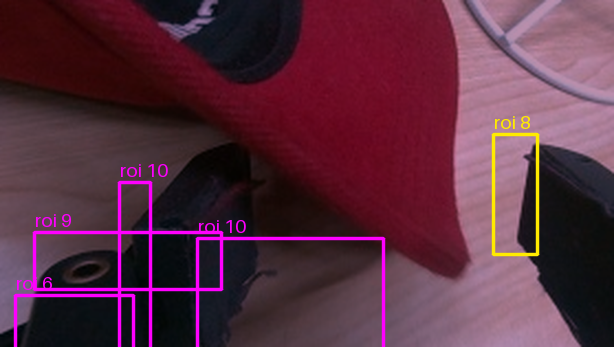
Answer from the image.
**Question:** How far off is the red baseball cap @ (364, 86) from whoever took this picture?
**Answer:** Close to 16.9 centimeters.

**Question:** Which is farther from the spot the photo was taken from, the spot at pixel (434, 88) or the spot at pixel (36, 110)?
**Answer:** It would be the spot at pixel (434, 88).

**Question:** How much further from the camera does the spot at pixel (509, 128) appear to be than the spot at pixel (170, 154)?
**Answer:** About 4.0 centimeters.

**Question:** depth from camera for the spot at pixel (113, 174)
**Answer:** I'd estimate 15.1 centimeters.

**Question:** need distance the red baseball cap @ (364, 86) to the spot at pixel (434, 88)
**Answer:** 3.8 centimeters

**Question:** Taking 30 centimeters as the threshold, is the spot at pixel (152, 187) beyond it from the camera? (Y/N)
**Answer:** N

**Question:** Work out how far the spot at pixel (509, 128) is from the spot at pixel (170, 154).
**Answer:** Roughly 13.7 centimeters in a straight line.

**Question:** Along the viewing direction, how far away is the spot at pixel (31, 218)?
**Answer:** Estimated at 14.0 centimeters.

